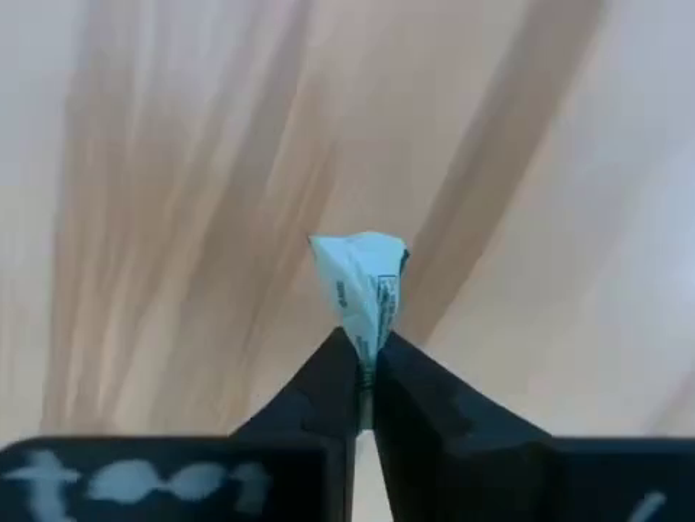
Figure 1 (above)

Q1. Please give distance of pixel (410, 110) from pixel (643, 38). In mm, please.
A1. 50 mm

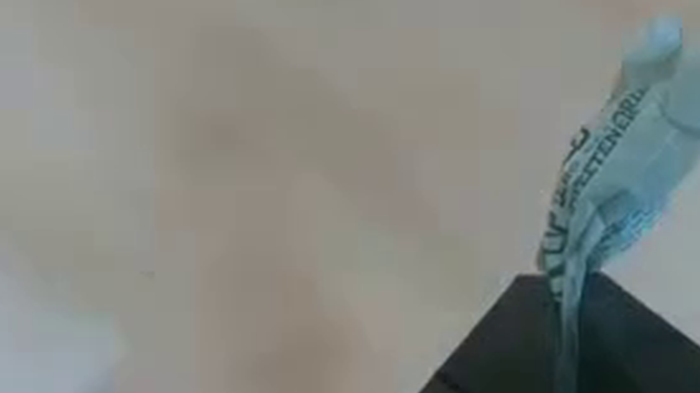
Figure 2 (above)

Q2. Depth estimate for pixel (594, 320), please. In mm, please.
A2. 87 mm

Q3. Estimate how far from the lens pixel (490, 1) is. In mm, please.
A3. 145 mm

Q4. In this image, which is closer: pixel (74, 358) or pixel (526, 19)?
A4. pixel (526, 19)

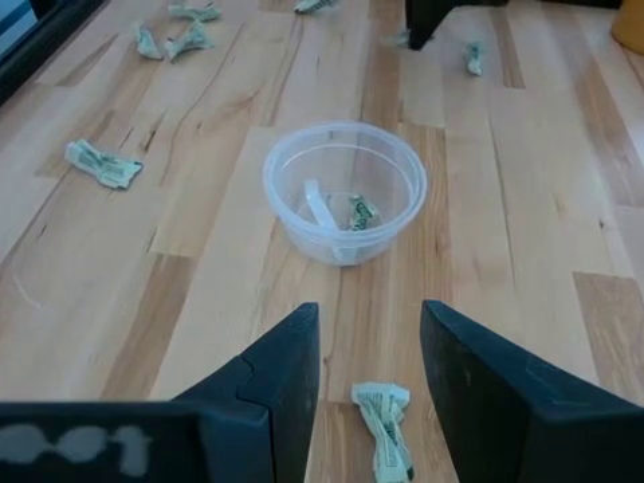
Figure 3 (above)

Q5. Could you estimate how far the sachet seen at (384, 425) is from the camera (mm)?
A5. 235 mm

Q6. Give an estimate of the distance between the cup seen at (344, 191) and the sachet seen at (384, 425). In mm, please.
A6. 181 mm

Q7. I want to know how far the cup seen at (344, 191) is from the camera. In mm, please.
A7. 348 mm

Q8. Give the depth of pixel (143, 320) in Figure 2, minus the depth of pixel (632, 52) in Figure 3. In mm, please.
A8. -322 mm

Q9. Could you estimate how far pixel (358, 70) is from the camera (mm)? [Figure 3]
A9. 453 mm

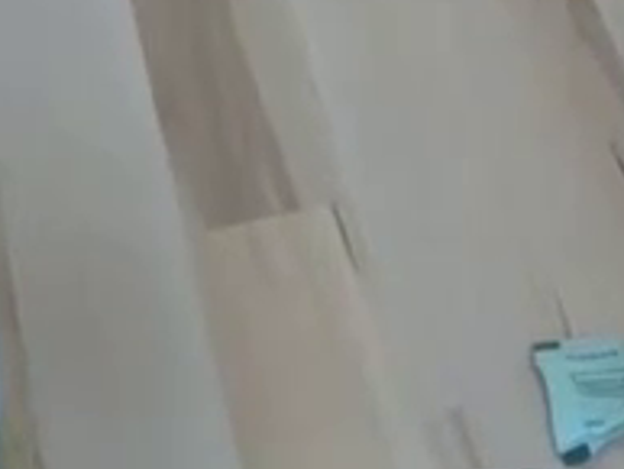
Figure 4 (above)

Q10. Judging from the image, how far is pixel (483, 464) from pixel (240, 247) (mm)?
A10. 82 mm

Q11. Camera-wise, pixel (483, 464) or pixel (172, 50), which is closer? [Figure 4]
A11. pixel (483, 464)

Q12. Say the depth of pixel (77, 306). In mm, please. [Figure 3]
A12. 279 mm

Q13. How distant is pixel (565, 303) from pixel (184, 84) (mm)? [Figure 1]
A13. 106 mm

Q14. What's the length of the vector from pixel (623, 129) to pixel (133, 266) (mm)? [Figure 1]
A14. 121 mm

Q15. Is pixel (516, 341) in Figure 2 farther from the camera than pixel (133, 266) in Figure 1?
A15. no

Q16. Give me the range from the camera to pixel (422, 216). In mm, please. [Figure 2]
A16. 159 mm

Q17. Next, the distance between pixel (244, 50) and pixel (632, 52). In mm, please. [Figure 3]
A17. 448 mm

